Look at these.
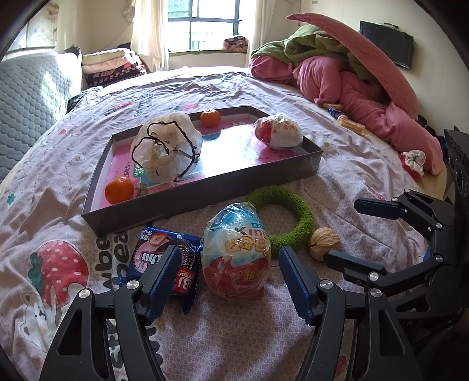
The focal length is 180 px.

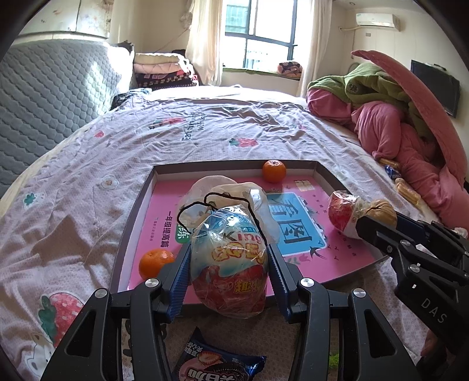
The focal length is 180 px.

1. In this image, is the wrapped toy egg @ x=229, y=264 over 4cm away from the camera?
yes
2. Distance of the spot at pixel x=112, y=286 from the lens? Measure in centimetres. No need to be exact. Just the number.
12
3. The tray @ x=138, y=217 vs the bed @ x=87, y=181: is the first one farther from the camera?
no
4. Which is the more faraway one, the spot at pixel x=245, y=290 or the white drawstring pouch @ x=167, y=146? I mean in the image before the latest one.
white drawstring pouch @ x=167, y=146
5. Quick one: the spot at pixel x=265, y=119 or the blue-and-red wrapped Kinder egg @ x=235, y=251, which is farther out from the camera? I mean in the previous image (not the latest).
spot at pixel x=265, y=119
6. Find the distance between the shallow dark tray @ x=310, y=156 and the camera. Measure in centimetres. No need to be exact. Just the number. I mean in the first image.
21
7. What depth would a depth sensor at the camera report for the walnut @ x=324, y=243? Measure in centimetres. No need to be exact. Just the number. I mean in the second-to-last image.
14
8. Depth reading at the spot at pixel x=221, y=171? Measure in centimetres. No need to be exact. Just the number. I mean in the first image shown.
23
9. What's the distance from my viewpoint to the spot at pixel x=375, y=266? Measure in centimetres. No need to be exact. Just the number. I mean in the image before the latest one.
9
